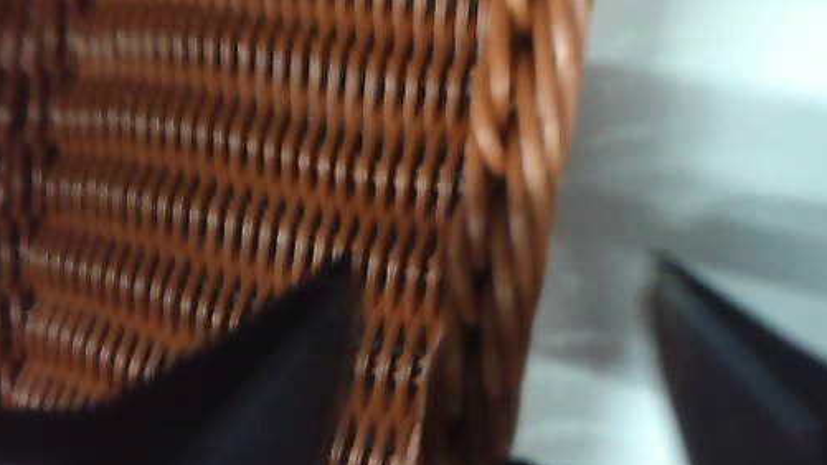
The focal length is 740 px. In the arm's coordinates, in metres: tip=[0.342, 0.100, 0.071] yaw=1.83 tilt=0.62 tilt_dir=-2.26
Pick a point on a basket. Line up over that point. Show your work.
Basket: at (296, 65)
Where the gripper would land: (511, 306)
Gap right in the image ≈ -0.075 m
Gap up in the image ≈ 0.052 m
Image right, in the arm's axes = (cos(yaw), sin(yaw)) = (cos(1.83), sin(1.83)) = (-0.256, 0.967)
Image up, in the arm's axes = (-sin(yaw), cos(yaw)) = (-0.967, -0.256)
Move = gap right · image right + gap up · image up = -0.075 · (-0.256, 0.967) + 0.052 · (-0.967, -0.256) = (-0.031, -0.086) m
New position = tip + move = (0.342, 0.100) + (-0.031, -0.086) = (0.311, 0.014) m
Distance to move = √((-0.031)² + (-0.086)²) = 0.091 m
Lined up to begin with (within 0.02 m)? 0.091 ≥ 0.02, so no
